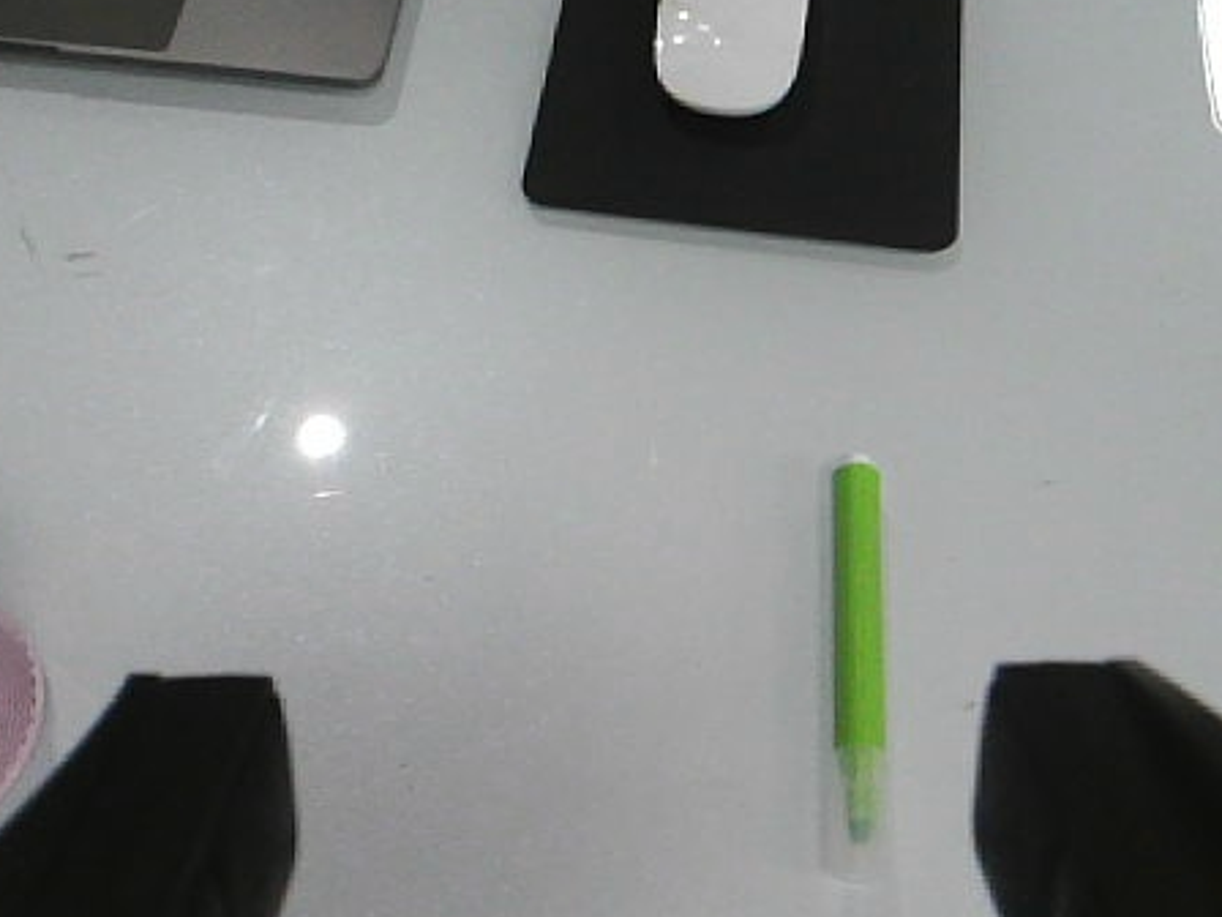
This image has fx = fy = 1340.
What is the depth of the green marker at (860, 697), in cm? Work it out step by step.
Real size ≈ 11.9 cm
Edge pixels: (860, 457), (860, 844)
Apparent size = 844 - 457 = 387 px
Depth = focal length * real size / apparent size = 1340 * 11.9 / 387 = 41.2 cm
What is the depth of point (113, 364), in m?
0.465
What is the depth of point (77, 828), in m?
0.089
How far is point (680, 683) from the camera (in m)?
0.411
